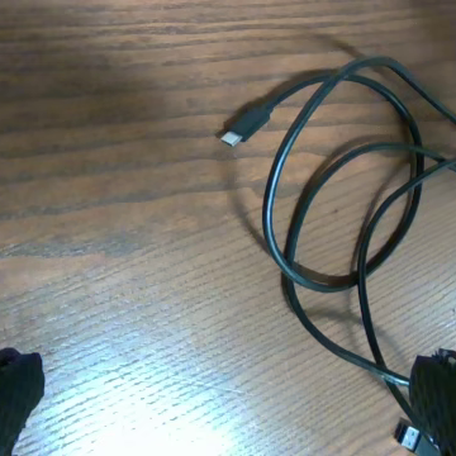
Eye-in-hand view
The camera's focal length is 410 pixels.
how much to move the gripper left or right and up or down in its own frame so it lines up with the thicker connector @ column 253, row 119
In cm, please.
Right: 1.3 centimetres, then up: 3.0 centimetres
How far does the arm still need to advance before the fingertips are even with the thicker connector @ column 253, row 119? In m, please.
0.142 metres
